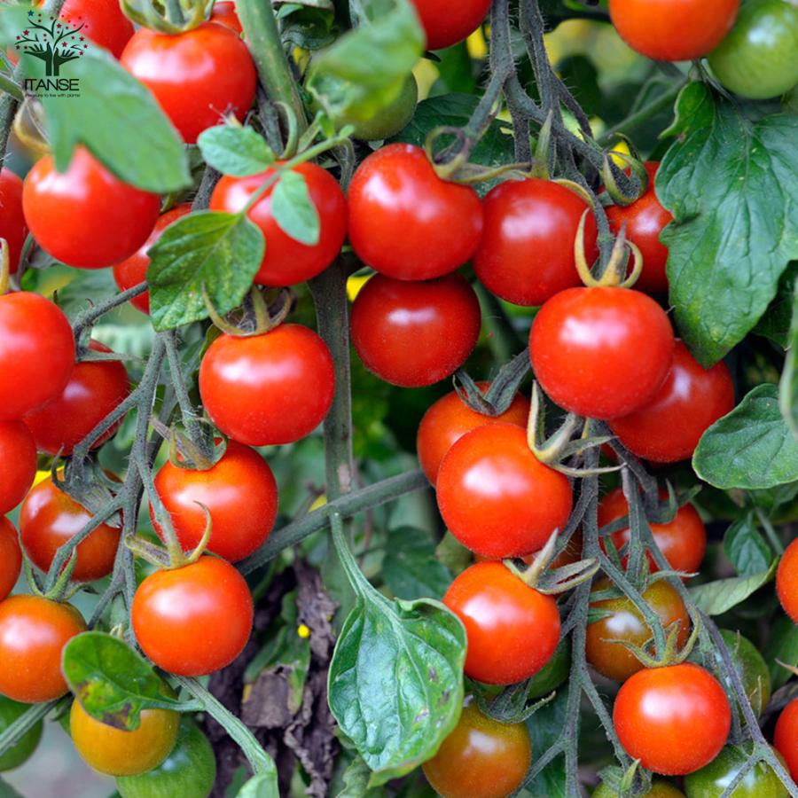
The tomato leaf at pixel (113, 680) — depth?
(1) 13.7 inches
(2) 6.6 inches
=> (1) 13.7 inches
What's the depth to the point at (779, 153)?
(1) 23.2 inches
(2) 14.6 inches
=> (2) 14.6 inches
Range to the cherry tomato at pixel (600, 350)?
(1) 27.1 inches
(2) 13.3 inches
=> (2) 13.3 inches
How far is the point at (605, 305) from where the picture was taken?
(1) 19.9 inches
(2) 9.0 inches
(3) 13.4 inches
(4) 6.1 inches
=> (3) 13.4 inches
the depth at the point at (40, 551)?
(1) 10.3 inches
(2) 15.6 inches
=> (2) 15.6 inches
